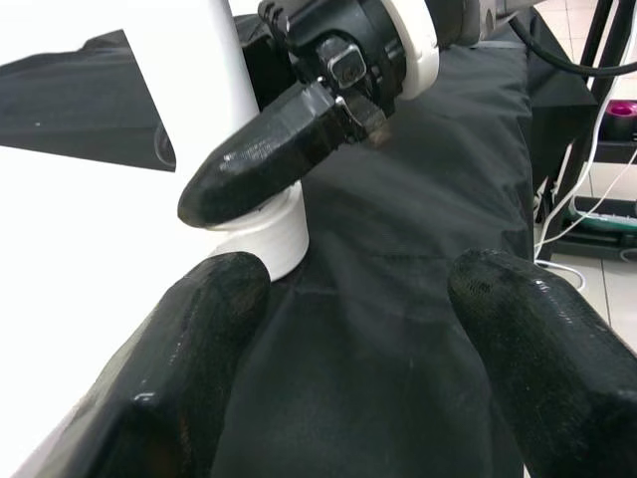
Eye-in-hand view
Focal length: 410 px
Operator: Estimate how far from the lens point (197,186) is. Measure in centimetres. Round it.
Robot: 14 cm
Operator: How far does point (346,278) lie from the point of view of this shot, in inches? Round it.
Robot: 8 in
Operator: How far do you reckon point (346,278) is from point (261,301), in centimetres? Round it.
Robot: 11 cm
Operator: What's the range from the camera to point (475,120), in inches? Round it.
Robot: 11 in
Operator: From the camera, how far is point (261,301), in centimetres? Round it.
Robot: 10 cm
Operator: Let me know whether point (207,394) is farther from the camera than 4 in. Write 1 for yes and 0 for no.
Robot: 0
